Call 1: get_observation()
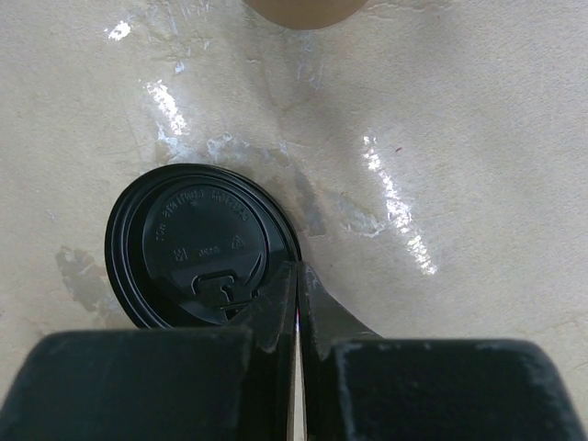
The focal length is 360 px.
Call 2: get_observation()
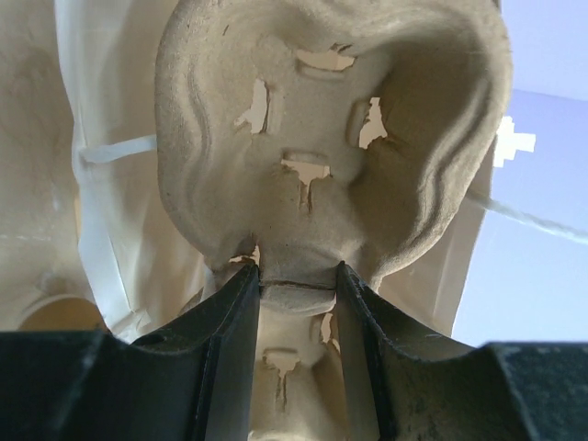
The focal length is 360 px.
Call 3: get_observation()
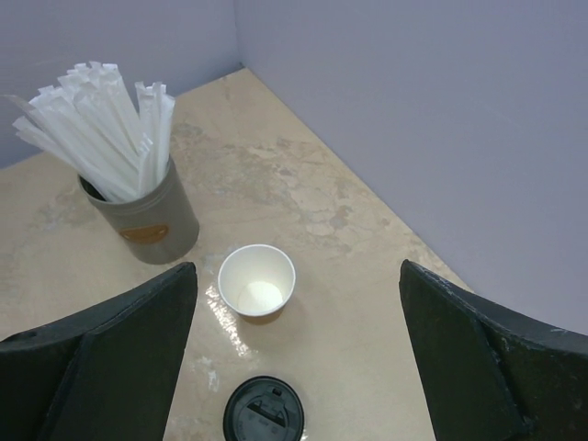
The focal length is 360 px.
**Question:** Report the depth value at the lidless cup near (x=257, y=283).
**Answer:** 19.5 in

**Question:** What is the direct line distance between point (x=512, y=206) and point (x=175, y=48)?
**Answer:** 24.5 in

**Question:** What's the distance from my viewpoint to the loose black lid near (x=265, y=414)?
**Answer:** 16.4 in

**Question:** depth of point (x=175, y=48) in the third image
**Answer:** 26.2 in

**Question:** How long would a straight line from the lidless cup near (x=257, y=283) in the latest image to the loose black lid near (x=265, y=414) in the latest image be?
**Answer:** 6.4 in

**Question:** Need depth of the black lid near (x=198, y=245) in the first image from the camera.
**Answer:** 6.6 in

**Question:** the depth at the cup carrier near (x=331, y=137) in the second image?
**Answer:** 6.0 in

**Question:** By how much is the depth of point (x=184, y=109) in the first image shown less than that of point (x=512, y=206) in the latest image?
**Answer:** 8.9 in

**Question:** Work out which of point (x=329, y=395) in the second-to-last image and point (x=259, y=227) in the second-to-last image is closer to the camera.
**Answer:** Point (x=259, y=227) in the second-to-last image

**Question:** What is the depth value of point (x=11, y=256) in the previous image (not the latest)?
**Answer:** 10.2 in

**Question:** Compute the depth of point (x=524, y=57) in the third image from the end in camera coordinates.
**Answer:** 6.0 in

